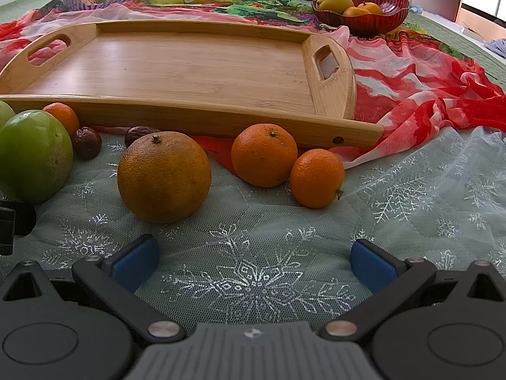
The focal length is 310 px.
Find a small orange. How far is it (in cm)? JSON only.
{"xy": [317, 172], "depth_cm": 16.2}
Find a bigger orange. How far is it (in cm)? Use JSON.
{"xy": [163, 170], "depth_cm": 14.0}
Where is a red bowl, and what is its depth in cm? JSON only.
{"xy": [369, 25], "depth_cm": 51.3}
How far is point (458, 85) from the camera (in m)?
0.368
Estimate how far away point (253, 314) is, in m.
0.120
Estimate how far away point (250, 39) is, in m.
0.386
